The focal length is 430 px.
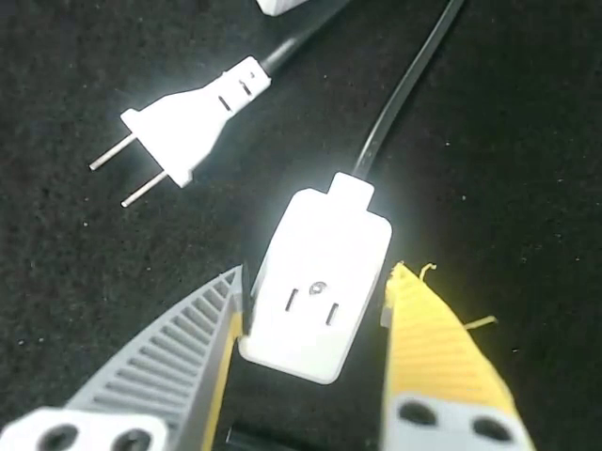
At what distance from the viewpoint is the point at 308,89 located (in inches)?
5.20

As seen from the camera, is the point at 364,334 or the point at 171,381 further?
the point at 364,334

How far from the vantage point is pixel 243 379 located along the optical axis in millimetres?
139

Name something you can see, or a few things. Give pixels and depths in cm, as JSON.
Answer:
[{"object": "white socket", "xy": [324, 236], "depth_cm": 12.0}, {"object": "loose plug", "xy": [189, 116], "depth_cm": 11.8}]

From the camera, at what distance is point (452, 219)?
0.141 metres

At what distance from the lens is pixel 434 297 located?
0.111 metres

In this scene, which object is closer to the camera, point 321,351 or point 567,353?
point 321,351

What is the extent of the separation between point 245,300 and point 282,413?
5.0cm

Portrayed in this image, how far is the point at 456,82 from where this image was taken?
0.448ft

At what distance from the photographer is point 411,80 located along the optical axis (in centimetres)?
13.5

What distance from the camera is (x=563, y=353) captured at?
0.492 feet

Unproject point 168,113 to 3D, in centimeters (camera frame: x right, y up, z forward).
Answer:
(-3.3, 2.9, 11.8)

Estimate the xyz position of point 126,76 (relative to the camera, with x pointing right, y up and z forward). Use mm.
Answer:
(-48, 42, 127)

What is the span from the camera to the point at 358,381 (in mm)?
144

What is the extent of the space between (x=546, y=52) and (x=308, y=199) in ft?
0.305

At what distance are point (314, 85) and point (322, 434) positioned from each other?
0.114 meters

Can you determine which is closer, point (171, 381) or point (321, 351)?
point (171, 381)

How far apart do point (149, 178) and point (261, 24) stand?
57 mm
